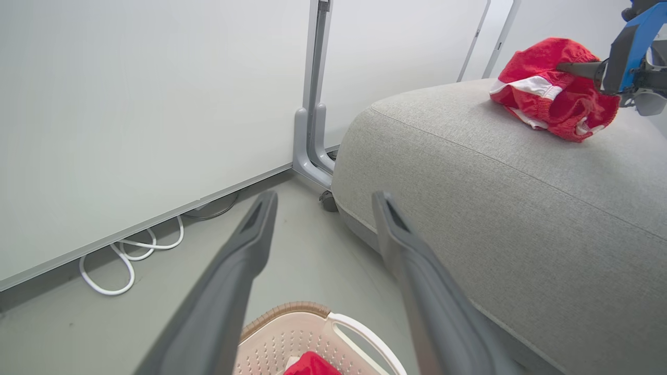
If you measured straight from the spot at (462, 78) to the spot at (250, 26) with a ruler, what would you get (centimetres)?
134 centimeters
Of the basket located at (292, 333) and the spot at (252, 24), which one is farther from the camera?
the spot at (252, 24)
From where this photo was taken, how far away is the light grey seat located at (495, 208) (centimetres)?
33 centimeters
